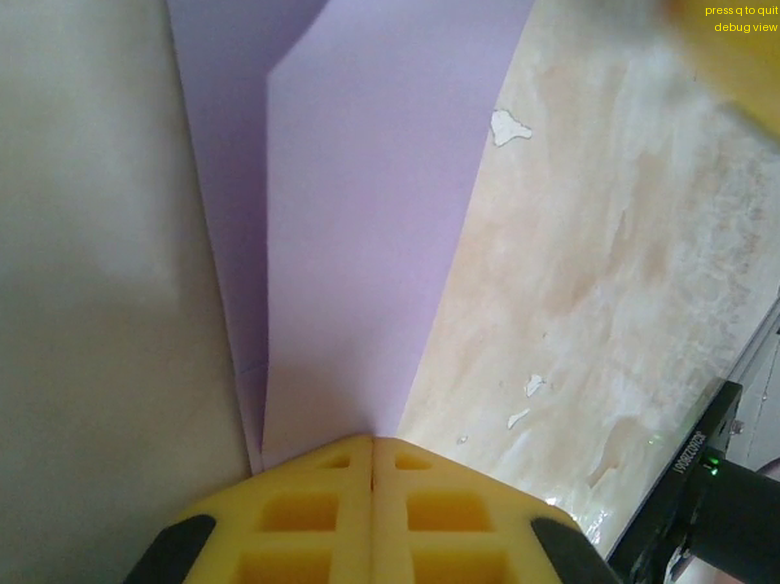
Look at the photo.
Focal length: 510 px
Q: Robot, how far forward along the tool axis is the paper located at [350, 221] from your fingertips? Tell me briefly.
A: 6 mm from the fingertips.
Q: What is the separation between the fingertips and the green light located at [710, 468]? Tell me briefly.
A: Estimated at 305 mm.
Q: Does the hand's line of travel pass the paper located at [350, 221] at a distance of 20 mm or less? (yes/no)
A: No
